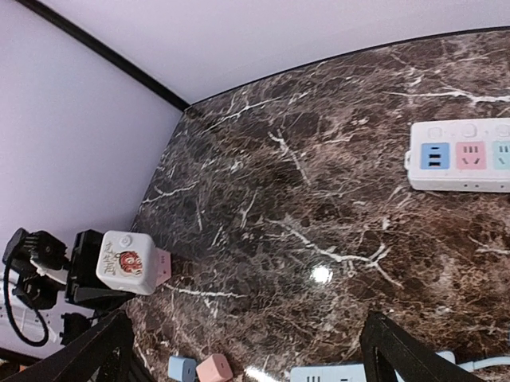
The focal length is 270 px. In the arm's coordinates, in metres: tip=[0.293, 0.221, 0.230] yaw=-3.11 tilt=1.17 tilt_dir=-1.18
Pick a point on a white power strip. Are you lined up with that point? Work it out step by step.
White power strip: pixel (457, 154)
Where the gripper would land if it went straight down: (388, 331)
Offset right in the image ≈ 0.128 m
Offset up in the image ≈ 0.150 m
Image right, in the arm's axes = (cos(yaw), sin(yaw)) = (cos(-3.11), sin(-3.11)) = (-1.000, -0.032)
Image up, in the arm's axes = (-sin(yaw), cos(yaw)) = (0.032, -1.000)
Move = offset right × image right + offset up × image up = 0.128 × (-1.000, -0.032) + 0.150 × (0.032, -1.000) = (-0.123, -0.154) m
Goal = tip + move = (0.293, 0.221) + (-0.123, -0.154) = (0.170, 0.067) m
Distance to move = √((-0.123)² + (-0.154)²) = 0.197 m
Lined up (within 0.02 m)? 0.197 ≥ 0.02, so no
